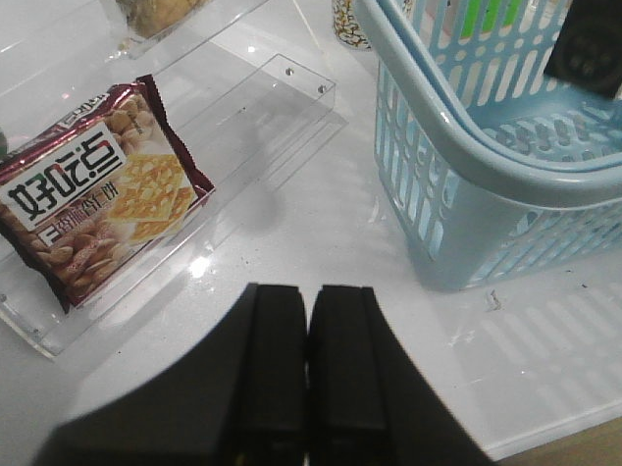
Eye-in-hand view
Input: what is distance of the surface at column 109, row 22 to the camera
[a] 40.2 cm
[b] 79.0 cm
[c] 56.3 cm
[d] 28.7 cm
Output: a
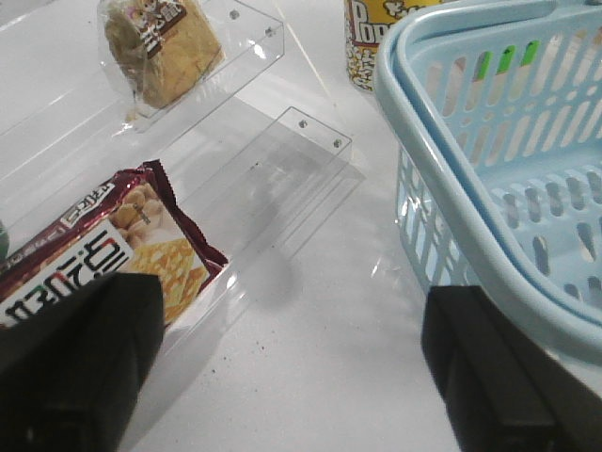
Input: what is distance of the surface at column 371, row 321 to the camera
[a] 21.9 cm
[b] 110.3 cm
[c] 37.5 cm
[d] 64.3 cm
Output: c
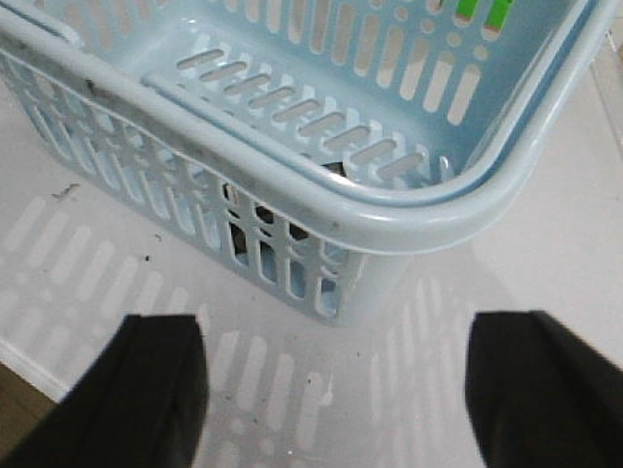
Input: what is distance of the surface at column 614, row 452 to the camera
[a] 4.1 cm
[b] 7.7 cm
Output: b
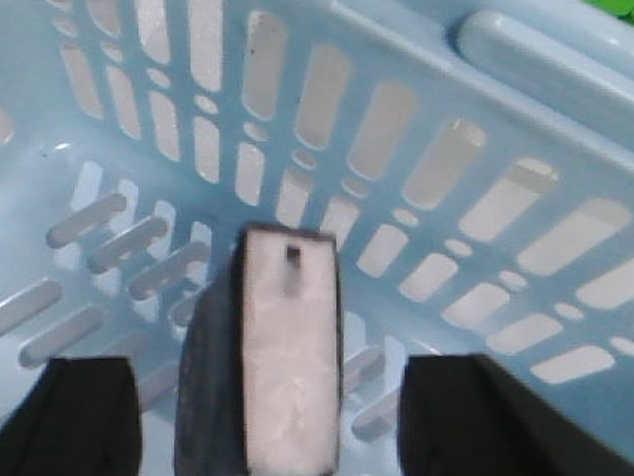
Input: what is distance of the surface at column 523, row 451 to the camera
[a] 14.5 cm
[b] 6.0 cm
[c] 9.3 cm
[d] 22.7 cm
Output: c
